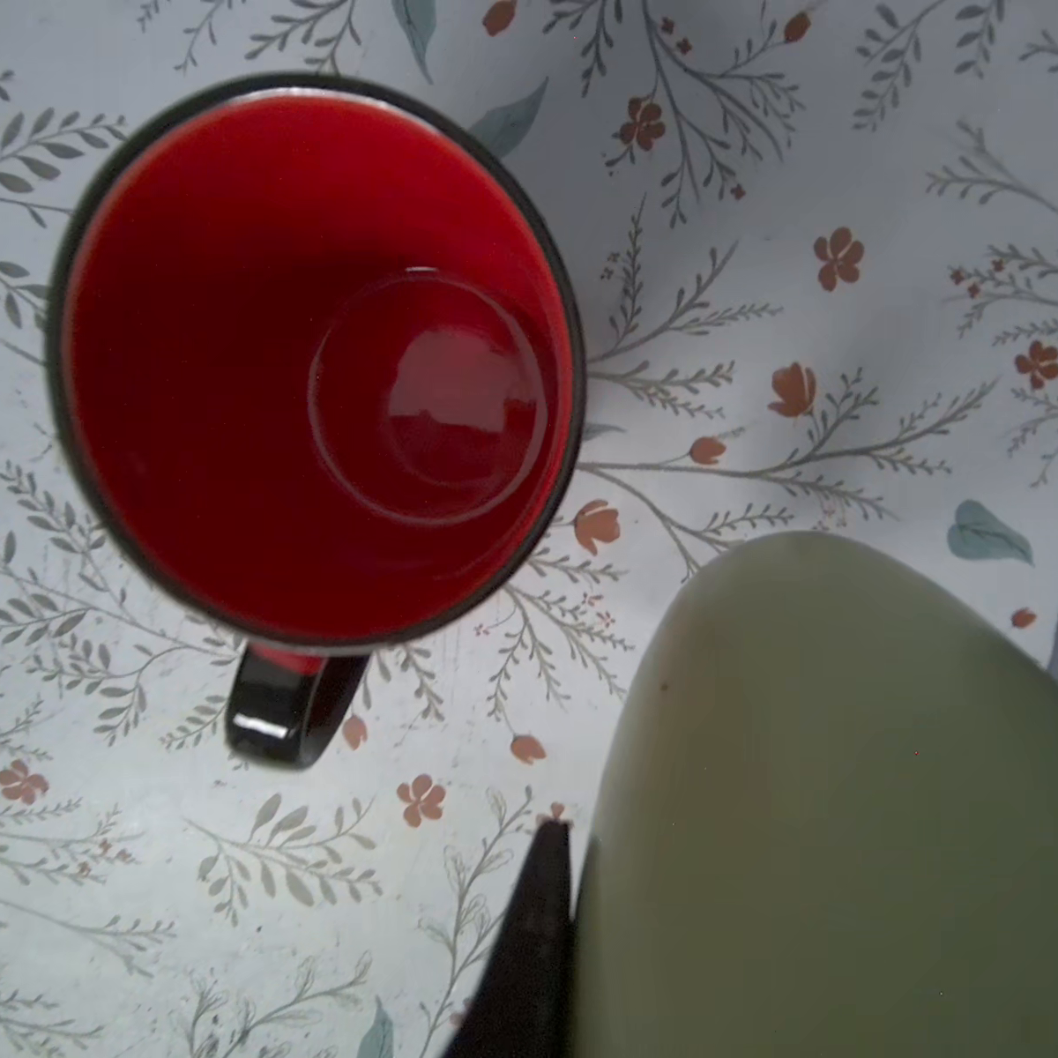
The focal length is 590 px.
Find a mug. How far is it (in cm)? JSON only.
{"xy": [316, 339], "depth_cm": 16.4}
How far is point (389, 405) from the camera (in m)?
0.178
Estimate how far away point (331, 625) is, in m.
0.109
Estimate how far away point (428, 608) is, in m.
0.109
